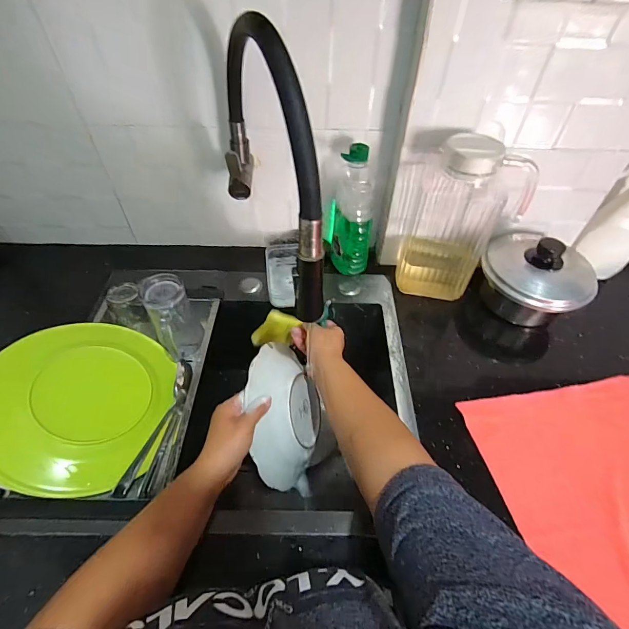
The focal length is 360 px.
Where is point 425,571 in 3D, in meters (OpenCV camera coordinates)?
(0.079, 0.183, 0.256)

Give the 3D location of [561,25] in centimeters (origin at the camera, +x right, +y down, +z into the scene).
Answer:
(28.8, -33.8, 42.1)

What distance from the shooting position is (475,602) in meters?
0.21

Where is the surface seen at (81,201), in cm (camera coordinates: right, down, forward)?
(-42.3, -20.4, 65.2)

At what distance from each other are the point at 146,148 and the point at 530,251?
0.65 metres

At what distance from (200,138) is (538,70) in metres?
0.48

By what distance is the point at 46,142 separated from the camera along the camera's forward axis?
0.59m

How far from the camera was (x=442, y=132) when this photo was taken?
0.52 meters

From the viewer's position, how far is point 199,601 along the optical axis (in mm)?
288

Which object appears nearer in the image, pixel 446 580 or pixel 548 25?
pixel 446 580

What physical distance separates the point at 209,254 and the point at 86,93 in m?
0.34

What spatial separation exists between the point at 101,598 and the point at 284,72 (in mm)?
461

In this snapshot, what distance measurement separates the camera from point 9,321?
2.105 ft

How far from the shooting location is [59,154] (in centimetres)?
60.4

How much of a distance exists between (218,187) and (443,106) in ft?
1.24

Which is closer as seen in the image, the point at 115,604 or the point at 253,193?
the point at 115,604

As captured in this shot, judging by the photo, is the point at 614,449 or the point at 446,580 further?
the point at 614,449

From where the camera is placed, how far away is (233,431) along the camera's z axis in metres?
0.41

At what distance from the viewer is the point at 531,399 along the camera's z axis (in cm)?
51.1

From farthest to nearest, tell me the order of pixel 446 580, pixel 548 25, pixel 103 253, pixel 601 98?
pixel 103 253 > pixel 601 98 > pixel 548 25 > pixel 446 580

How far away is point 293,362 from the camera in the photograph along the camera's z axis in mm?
543

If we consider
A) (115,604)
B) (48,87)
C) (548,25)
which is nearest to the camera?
(115,604)

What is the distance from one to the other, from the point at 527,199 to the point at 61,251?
0.80 meters
